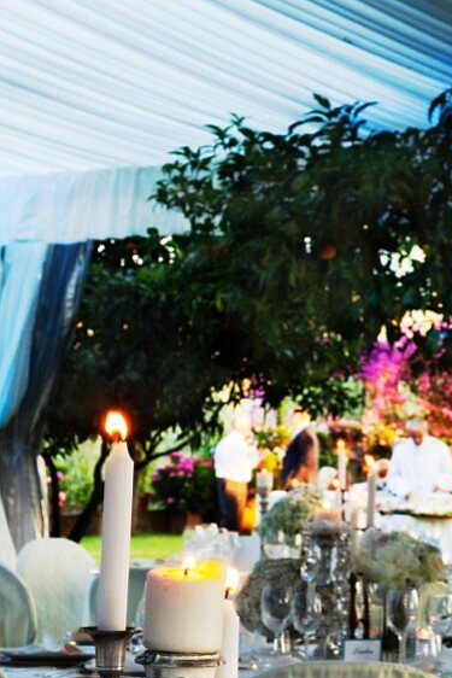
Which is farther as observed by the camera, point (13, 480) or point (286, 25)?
point (13, 480)

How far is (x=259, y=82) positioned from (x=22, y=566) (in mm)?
2341

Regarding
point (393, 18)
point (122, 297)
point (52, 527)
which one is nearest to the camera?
point (393, 18)

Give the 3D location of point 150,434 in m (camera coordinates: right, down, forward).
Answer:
(-0.62, 0.79, 12.71)

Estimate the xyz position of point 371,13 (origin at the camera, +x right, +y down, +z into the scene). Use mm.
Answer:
(504, -1120, 5372)

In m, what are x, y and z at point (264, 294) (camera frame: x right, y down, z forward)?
(0.17, -0.20, 7.01)

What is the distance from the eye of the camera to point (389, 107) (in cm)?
684

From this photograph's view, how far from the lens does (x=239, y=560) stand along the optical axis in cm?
781

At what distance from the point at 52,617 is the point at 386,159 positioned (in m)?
2.42

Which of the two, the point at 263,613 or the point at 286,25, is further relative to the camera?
the point at 286,25

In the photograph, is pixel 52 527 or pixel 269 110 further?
pixel 52 527

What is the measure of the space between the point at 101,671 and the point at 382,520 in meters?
7.85

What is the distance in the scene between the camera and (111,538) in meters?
1.55

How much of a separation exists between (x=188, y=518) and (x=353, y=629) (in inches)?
493

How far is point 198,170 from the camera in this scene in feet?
24.0

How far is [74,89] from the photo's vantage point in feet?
21.5

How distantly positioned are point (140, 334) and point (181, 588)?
10205 millimetres

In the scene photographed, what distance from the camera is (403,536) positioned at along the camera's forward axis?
14.5ft

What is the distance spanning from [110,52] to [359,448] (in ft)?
26.0

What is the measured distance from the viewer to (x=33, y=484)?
9.14 m

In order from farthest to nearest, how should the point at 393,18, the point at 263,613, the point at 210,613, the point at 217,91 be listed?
the point at 217,91, the point at 393,18, the point at 263,613, the point at 210,613

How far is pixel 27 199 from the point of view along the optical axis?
8.45 m

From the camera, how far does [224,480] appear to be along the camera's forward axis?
12629mm
